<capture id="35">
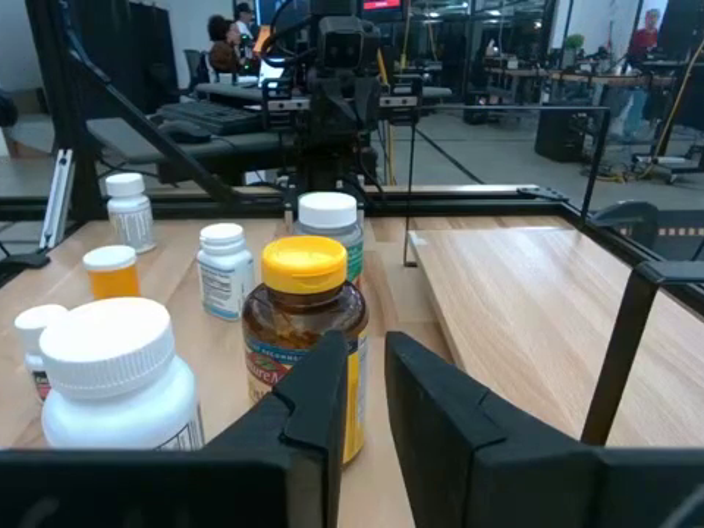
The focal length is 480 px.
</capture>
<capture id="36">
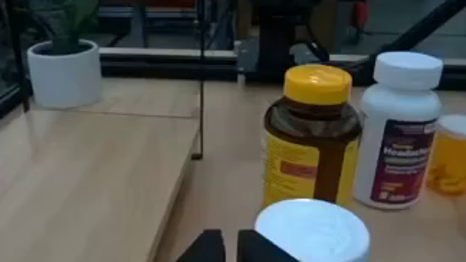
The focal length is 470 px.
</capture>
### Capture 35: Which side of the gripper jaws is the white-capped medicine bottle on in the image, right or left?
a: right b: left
b

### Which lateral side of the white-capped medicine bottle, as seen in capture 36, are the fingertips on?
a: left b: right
a

